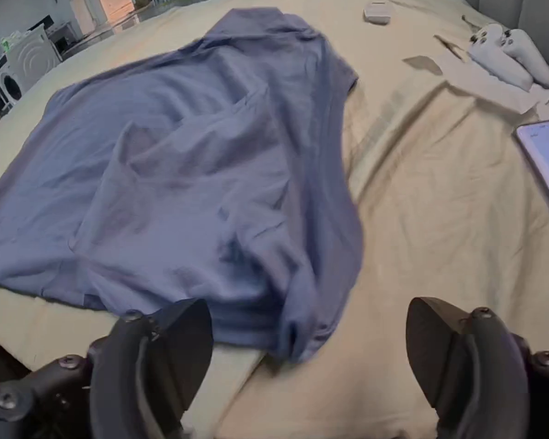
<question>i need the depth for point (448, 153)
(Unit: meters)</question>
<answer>approximately 0.203 m</answer>
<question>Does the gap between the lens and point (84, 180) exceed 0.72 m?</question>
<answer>no</answer>
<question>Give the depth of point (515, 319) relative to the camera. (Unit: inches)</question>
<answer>approximately 4.9 in</answer>
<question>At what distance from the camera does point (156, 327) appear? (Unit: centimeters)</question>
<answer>approximately 7.9 cm</answer>
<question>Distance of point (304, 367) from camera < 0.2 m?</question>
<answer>yes</answer>
